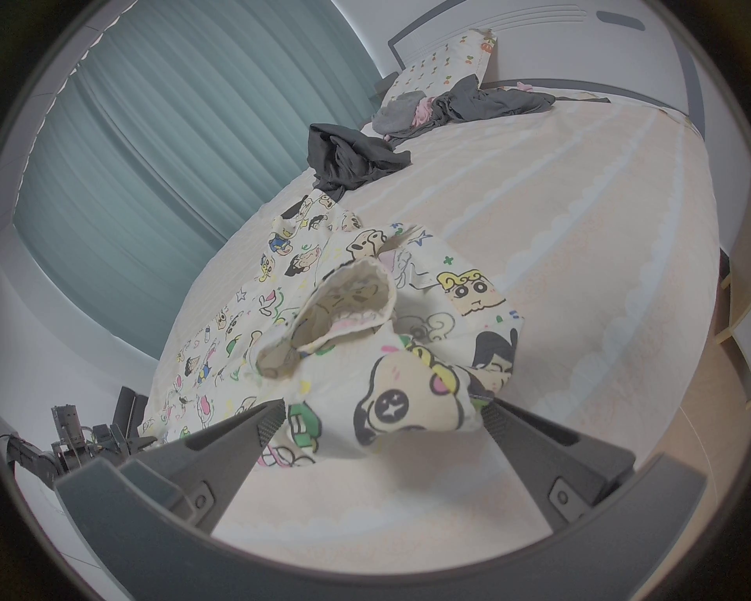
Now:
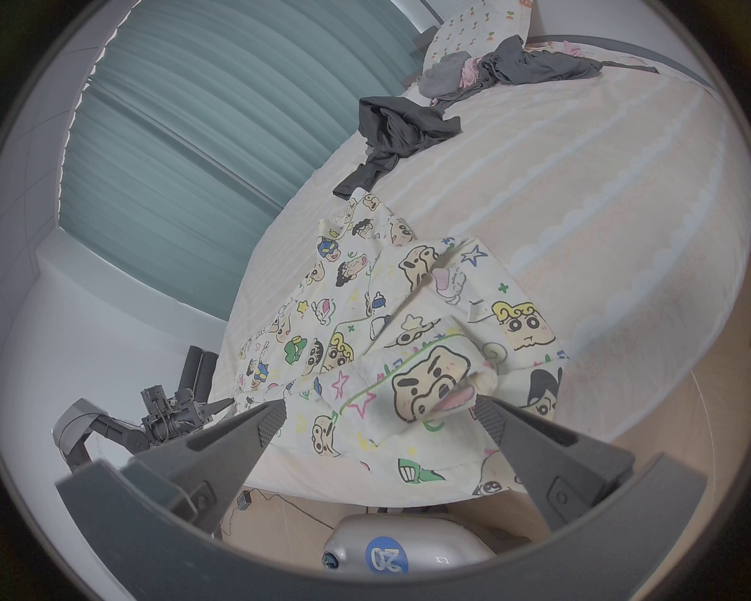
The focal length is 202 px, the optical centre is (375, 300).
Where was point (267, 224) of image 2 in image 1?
[208, 256]
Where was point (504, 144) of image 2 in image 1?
[456, 173]
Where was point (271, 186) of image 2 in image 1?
[217, 216]
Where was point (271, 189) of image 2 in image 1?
[216, 219]
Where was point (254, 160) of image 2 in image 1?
[203, 186]
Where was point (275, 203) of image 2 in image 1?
[219, 234]
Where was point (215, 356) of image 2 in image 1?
[145, 399]
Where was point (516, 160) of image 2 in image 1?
[469, 186]
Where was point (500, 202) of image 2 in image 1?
[455, 228]
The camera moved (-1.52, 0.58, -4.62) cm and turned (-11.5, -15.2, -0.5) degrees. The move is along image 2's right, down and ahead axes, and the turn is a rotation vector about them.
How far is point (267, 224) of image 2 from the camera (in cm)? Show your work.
Same point in image 1: (208, 256)
Lens distortion: too large to triangulate
Depth: about 154.0 cm
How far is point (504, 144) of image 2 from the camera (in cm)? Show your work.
Same point in image 1: (456, 173)
Lens distortion: too large to triangulate
Depth: about 20.3 cm
